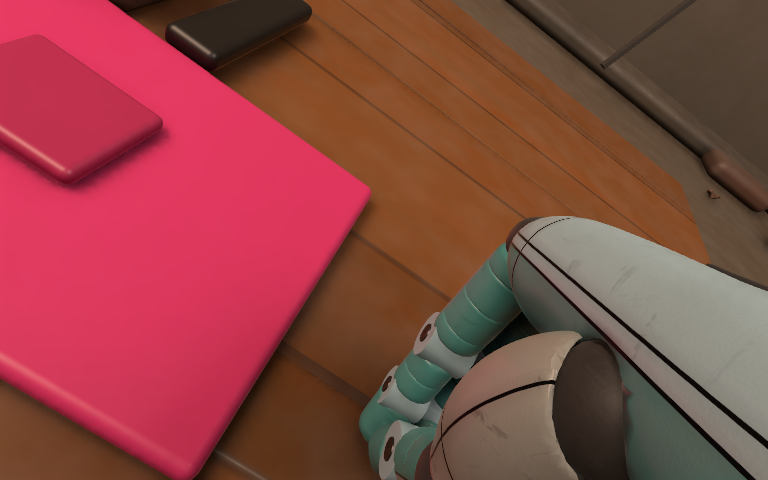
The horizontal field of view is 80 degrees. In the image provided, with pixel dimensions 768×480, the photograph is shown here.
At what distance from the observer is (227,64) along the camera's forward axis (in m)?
0.304

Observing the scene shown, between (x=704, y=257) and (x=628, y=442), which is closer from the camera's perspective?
(x=628, y=442)

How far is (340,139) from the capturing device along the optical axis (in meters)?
0.320

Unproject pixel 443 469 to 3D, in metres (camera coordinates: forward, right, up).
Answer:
(0.106, 0.014, -0.053)

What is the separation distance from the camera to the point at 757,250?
938 millimetres

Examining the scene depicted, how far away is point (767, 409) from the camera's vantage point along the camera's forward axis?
0.180 feet

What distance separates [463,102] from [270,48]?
0.210m

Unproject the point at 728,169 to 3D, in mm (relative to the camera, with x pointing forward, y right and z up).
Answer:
(1076, 813, 166)

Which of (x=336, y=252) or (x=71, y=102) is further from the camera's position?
(x=336, y=252)

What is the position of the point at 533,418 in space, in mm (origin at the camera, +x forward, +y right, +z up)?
(83, 27, -32)

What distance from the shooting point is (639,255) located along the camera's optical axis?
93mm

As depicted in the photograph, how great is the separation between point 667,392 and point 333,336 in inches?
6.69

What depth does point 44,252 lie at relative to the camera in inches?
6.51

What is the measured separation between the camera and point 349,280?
0.811ft

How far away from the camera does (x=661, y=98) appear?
1127mm

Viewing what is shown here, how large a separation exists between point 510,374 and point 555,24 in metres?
1.197

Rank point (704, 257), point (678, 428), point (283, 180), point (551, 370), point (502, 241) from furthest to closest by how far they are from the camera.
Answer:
point (704, 257) → point (502, 241) → point (283, 180) → point (551, 370) → point (678, 428)

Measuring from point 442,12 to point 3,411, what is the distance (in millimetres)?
623

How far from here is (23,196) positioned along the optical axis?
173mm

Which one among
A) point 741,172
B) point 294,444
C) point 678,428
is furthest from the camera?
point 741,172

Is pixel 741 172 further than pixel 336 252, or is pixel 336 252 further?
pixel 741 172

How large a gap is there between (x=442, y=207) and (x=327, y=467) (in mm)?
202

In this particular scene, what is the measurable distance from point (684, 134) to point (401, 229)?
1.155 metres
